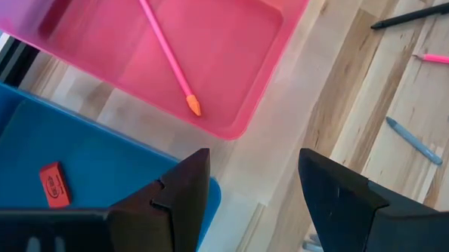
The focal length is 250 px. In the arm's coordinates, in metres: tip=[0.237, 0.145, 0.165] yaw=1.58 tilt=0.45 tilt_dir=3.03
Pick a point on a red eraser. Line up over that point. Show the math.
Red eraser: pixel (54, 184)
Spot straight below the gripper: (237, 150)
Gap right in the image ≈ -0.199 m
Gap up in the image ≈ -0.037 m
Image right, in the arm's axes = (cos(yaw), sin(yaw)) = (cos(1.58), sin(1.58)) = (-0.009, 1.000)
Image up, in the arm's axes = (-sin(yaw), cos(yaw)) = (-1.000, -0.009)
Move = gap right × image right + gap up × image up = -0.199 × (-0.009, 1.000) + (-0.037) × (-1.000, -0.009) = (0.039, -0.199) m
Goal = tip + move = (0.237, 0.145) + (0.039, -0.199) = (0.276, -0.054) m
Length of the move = √(0.039² + (-0.199)²) = 0.203 m
Lined up already (within 0.02 m)? 0.203 ≥ 0.02, so no
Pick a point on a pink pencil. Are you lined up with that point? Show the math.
Pink pencil: pixel (171, 59)
Spot straight below the gripper: (237, 150)
Gap right in the image ≈ -0.078 m
Gap up in the image ≈ 0.106 m
Image right, in the arm's axes = (cos(yaw), sin(yaw)) = (cos(1.58), sin(1.58)) = (-0.009, 1.000)
Image up, in the arm's axes = (-sin(yaw), cos(yaw)) = (-1.000, -0.009)
Move = gap right × image right + gap up × image up = -0.078 × (-0.009, 1.000) + 0.106 × (-1.000, -0.009) = (-0.105, -0.079) m
Goal = tip + move = (0.237, 0.145) + (-0.105, -0.079) = (0.132, 0.066) m
Length of the move = √((-0.105)² + (-0.079)²) = 0.131 m
Lined up (within 0.02 m)? 0.131 ≥ 0.02, so no
